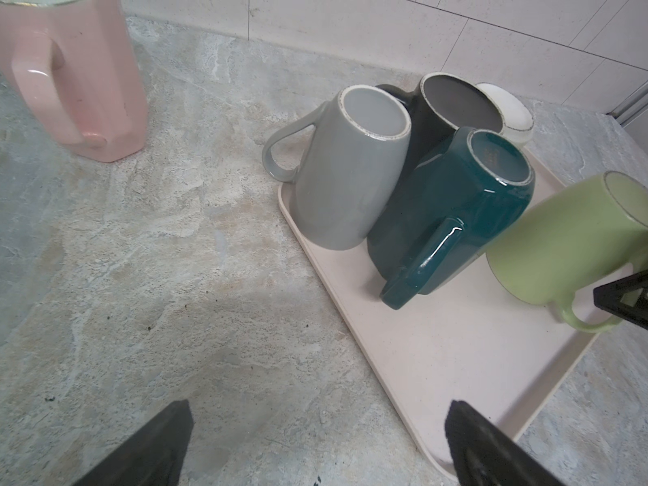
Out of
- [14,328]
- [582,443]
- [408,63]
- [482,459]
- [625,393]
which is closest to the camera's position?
[482,459]

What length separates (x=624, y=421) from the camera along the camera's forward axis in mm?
240

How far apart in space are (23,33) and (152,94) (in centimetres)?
15.5

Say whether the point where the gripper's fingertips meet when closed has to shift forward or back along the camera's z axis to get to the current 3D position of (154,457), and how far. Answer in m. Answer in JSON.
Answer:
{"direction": "back", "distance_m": 0.024}

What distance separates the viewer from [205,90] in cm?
31.5

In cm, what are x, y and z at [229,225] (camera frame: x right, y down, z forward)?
(-8.3, -1.3, 23.5)

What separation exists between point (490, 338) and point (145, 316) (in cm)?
28.2

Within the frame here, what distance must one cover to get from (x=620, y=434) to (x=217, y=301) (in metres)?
0.36

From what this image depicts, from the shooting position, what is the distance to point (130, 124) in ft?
0.71

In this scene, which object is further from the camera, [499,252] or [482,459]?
[499,252]

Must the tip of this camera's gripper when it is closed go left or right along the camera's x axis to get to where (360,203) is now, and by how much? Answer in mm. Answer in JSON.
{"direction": "right", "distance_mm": 30}

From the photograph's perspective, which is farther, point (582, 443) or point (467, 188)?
point (582, 443)

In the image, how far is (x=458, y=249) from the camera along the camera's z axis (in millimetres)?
190

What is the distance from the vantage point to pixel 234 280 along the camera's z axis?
0.695 ft

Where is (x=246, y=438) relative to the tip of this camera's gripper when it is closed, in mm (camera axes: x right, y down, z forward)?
(-46, 58, 72)

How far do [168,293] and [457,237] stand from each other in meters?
0.20

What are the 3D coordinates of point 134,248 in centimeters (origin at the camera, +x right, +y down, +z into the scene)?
(-14.5, 0.4, 20.4)

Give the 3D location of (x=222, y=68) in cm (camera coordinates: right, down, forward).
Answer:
(-12.6, -20.0, 34.3)

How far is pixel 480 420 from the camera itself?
7.9cm

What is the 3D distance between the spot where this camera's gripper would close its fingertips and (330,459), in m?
0.11

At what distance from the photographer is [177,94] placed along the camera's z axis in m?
0.30

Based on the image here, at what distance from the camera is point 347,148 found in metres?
0.18

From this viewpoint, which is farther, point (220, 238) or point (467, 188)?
point (220, 238)

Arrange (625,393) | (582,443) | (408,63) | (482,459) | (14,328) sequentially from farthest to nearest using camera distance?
(408,63), (625,393), (582,443), (14,328), (482,459)

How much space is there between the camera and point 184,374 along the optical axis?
0.17m

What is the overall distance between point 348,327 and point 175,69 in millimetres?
333

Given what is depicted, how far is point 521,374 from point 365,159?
0.721 feet
